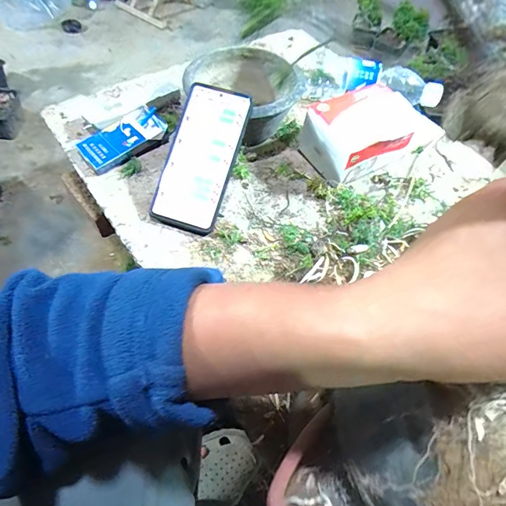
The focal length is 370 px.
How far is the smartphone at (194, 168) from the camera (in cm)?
43.2
